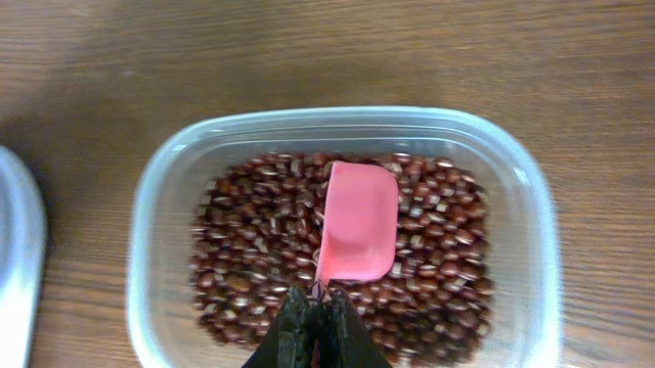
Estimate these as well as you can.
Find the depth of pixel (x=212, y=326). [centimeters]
I'd say 15.2 centimeters.
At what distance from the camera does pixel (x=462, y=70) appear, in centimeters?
Estimated at 19.5 centimeters.
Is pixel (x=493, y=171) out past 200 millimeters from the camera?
no
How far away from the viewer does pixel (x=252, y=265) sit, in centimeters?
About 15.5 centimeters from the camera.
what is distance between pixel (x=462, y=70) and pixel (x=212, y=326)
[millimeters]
The distance is about 193 millimeters.
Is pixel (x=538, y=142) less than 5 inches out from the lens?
no
